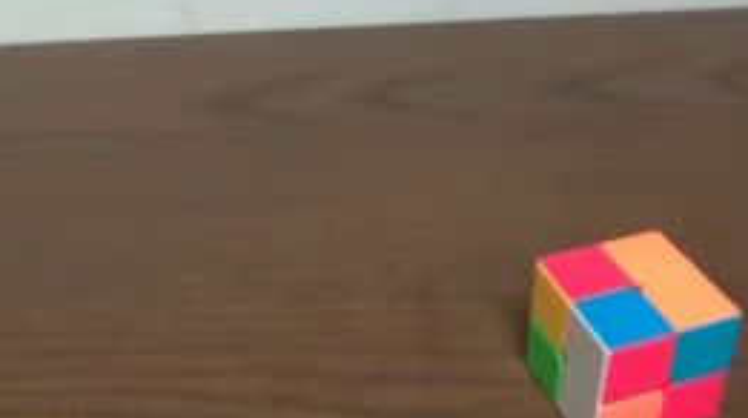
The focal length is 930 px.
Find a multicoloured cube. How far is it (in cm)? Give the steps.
Position in the image: (634, 324)
Endpoints: (532, 367), (736, 309)
Apparent size = sqrt((736 - 532)^2 + (367 - 309)^2) = 212 px
True size ≈ 7.3 cm
Depth = focal length * true size / apparent size = 930 * 7.3 / 212 = 32.0 cm
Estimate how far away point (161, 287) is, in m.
0.39
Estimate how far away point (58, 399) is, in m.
0.34
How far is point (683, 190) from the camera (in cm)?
44.6
